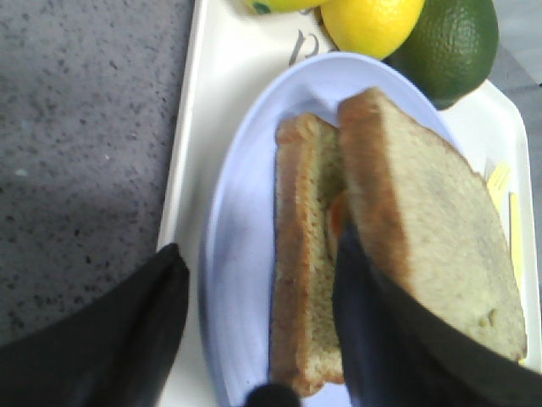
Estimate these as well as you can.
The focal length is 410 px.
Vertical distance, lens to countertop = 6 inches.
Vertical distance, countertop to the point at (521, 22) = 1 inch.
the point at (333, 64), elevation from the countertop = 1 inch.
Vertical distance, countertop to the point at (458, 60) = 2 inches.
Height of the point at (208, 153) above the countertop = 0 inches.
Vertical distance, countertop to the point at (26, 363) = 3 inches.
